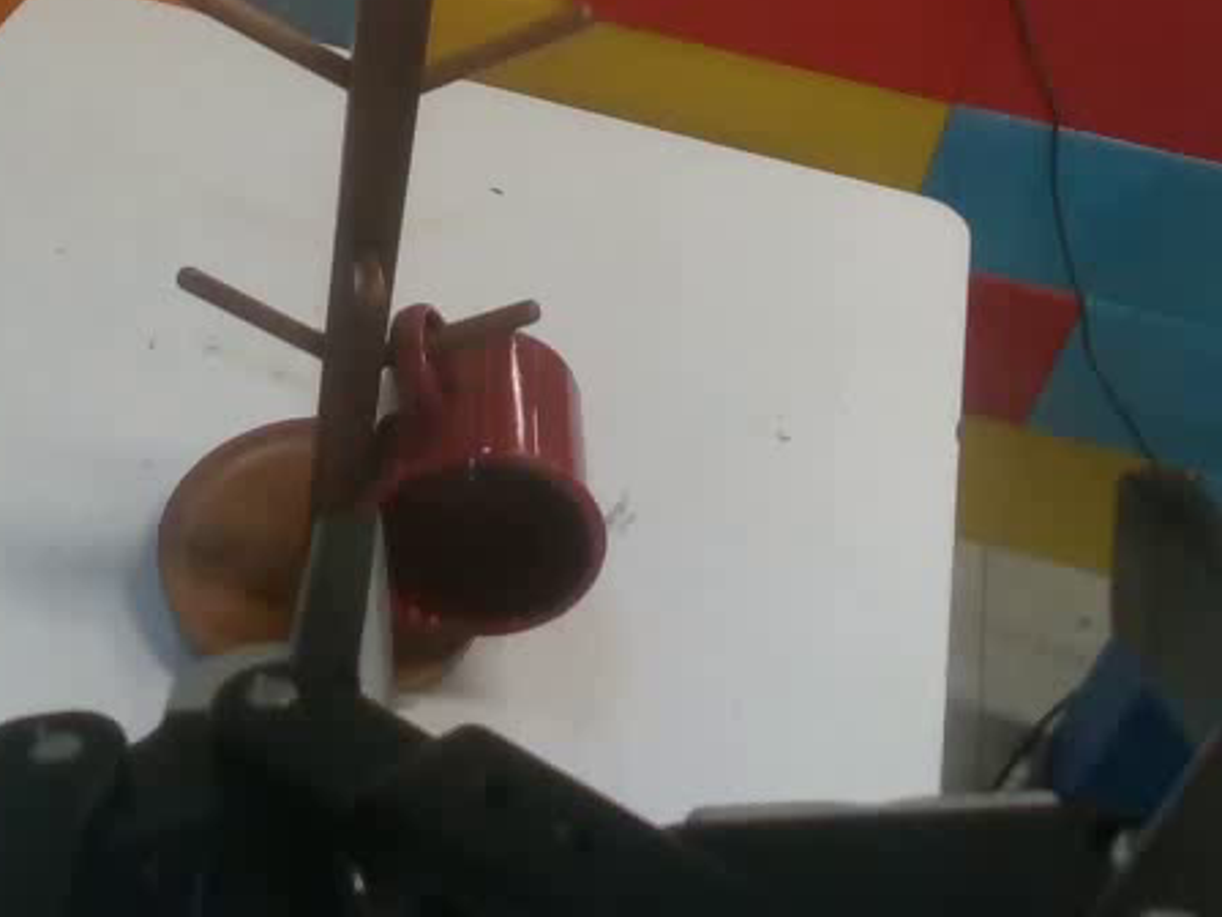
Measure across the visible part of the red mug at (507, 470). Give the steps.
Physical span ≈ 7.8 cm
Edges: (383, 470), (585, 470)
Span in the image = 585 − 383 = 202 px
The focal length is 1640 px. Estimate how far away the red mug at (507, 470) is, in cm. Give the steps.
Depth = focal length × physical span ÷ span in the image = 1640 × 7.8 ÷ 202 = 63.3 cm
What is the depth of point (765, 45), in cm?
123.3
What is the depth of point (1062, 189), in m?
1.25
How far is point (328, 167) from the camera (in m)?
0.94
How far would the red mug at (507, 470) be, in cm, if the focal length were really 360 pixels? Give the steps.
Depth = focal length × physical span ÷ span in the image = 360 × 7.8 ÷ 202 = 13.9 cm
